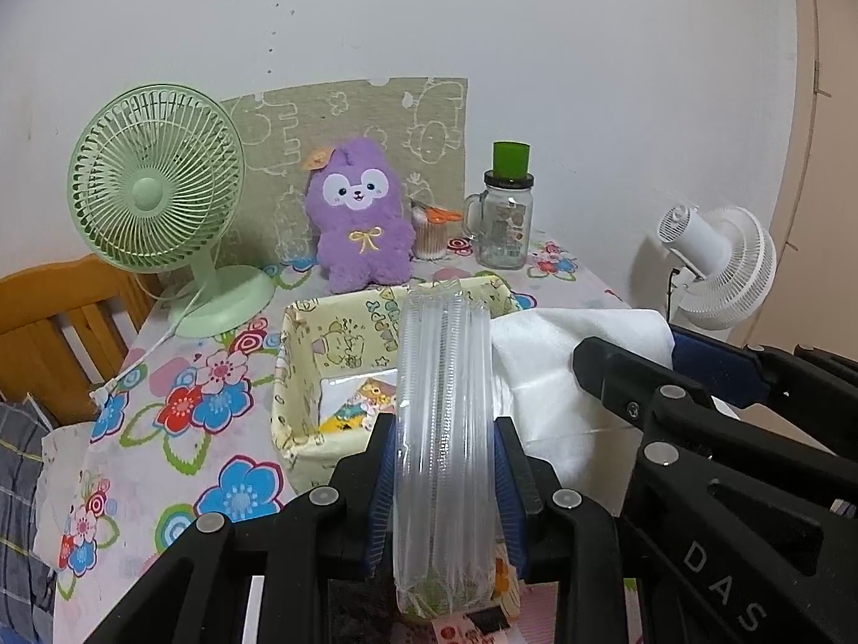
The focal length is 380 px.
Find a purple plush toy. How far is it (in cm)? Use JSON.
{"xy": [351, 197], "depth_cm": 48.0}
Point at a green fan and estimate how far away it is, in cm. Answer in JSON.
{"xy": [156, 167], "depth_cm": 27.0}
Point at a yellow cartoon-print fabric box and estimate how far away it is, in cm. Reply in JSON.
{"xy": [348, 333], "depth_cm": 33.4}
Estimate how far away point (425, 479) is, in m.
0.099
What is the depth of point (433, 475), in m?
0.099
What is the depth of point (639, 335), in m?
0.118
